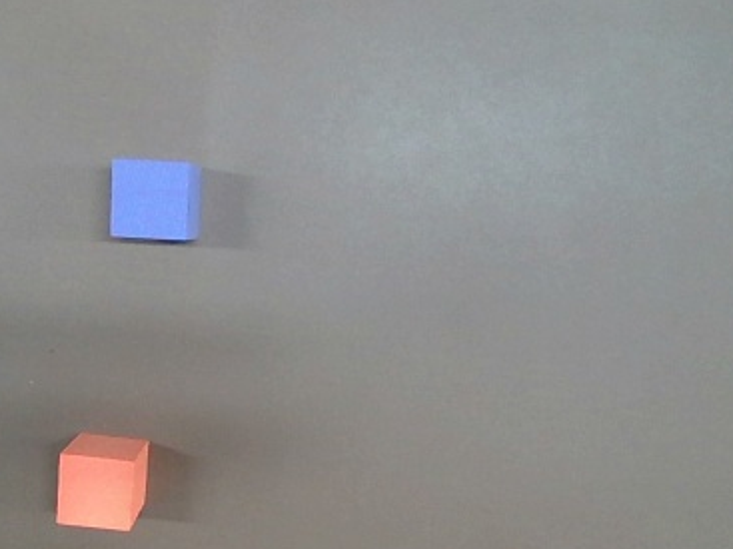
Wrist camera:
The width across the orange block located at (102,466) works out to 7.1 centimeters.
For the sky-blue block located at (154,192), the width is 6.6 centimeters.
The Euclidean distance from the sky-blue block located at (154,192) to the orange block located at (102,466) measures 22.5 centimeters.
